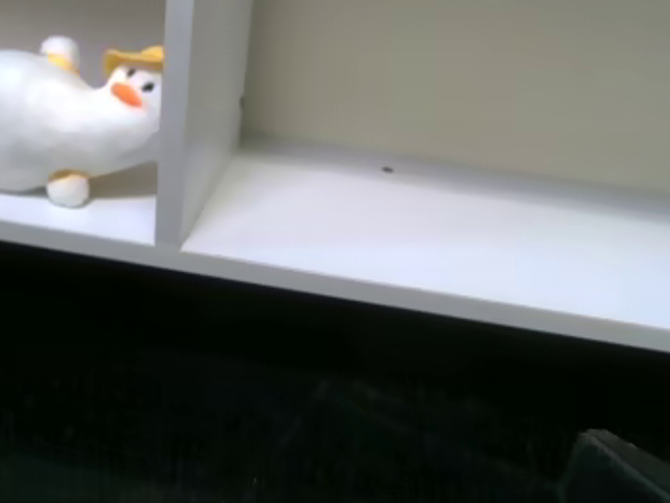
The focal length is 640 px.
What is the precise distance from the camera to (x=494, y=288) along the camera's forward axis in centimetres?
32.4

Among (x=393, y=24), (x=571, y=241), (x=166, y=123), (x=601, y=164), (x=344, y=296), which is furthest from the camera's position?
(x=601, y=164)

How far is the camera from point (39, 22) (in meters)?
0.41

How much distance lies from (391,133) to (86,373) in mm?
262

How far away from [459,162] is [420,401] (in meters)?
0.18

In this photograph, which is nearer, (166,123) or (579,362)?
(166,123)

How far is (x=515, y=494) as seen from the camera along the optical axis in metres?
0.33

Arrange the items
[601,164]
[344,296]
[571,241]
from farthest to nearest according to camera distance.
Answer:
[601,164] > [571,241] > [344,296]

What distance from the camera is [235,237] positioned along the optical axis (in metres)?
0.33

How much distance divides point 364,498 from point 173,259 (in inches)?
5.84

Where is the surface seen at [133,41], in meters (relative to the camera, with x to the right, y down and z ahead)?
(-0.137, -0.142, 0.415)

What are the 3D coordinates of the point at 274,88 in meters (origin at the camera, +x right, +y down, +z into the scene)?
(-0.044, -0.116, 0.448)

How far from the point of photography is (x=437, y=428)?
36.0 centimetres

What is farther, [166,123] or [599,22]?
[599,22]

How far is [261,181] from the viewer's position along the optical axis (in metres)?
0.40

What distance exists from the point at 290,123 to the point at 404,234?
0.481 feet

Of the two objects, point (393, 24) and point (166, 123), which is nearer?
point (166, 123)

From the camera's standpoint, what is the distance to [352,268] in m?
0.32

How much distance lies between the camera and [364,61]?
437mm

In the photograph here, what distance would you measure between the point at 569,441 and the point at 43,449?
28.0 cm

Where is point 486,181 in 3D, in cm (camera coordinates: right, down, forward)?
(10.2, -4.8, 45.0)

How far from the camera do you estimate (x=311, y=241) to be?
336 millimetres

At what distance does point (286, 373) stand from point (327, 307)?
0.08 meters
